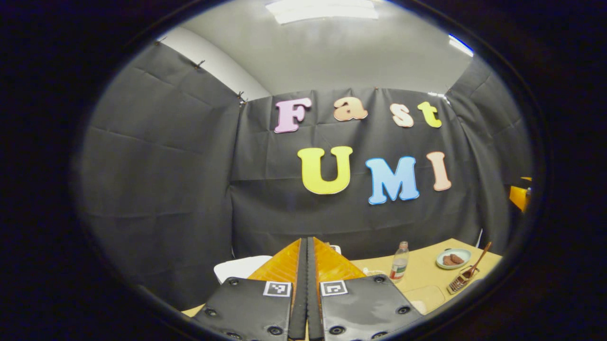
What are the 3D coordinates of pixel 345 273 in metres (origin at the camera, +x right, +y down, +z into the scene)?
(0.025, 0.070, 0.070)

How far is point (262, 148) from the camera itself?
1.104 m

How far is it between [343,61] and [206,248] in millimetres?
3158

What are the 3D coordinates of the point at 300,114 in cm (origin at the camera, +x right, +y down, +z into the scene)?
(-3.6, -52.0, 110.3)

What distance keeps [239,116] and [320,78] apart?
6.616ft

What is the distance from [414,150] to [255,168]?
3.746 feet

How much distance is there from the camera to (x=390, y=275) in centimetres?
40.3

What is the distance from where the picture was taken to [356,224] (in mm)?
840

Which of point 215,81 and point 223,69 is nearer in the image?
point 215,81

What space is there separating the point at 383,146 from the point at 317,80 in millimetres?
2407

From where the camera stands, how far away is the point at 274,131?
1.127 meters

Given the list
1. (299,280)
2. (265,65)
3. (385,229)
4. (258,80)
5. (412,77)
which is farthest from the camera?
(258,80)

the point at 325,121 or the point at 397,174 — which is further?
the point at 325,121

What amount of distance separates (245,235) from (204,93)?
1261mm

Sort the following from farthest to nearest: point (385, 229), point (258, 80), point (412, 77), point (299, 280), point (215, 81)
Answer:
point (258, 80) → point (412, 77) → point (215, 81) → point (385, 229) → point (299, 280)

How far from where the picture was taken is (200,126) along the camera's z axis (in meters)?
0.836

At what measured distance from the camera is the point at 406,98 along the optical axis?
2.942 feet

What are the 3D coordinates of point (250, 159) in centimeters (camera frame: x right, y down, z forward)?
(-41.3, -11.3, 109.3)

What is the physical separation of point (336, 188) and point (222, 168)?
2.815 ft

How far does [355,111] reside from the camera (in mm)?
985

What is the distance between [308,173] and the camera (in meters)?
0.953

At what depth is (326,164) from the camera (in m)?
0.956

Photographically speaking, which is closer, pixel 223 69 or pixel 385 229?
pixel 385 229
